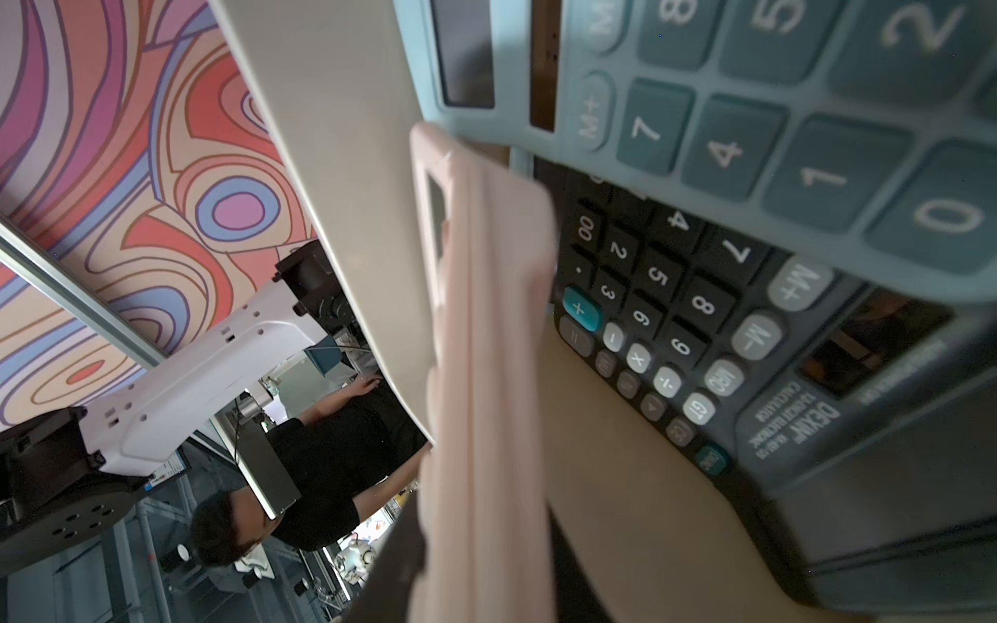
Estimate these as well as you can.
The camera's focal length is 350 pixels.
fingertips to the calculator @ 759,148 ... 10 cm
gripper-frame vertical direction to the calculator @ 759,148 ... up
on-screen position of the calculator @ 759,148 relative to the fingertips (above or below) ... above
